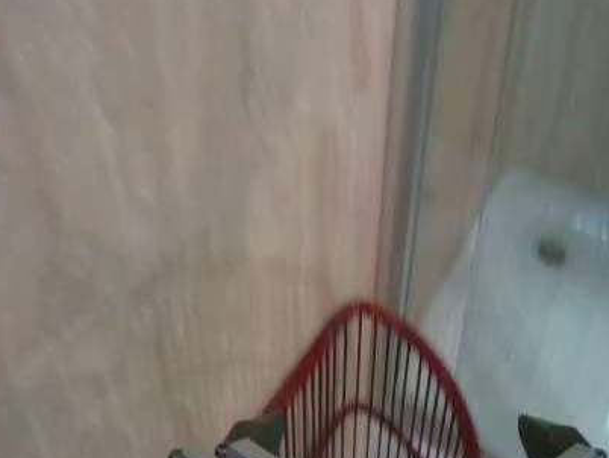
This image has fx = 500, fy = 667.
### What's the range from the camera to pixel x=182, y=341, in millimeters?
365mm

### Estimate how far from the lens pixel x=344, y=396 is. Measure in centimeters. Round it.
60cm

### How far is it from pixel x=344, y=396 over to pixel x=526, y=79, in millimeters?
344mm

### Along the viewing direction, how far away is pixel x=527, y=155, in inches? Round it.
20in

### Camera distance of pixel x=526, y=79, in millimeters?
483mm

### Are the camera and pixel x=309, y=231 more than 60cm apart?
No

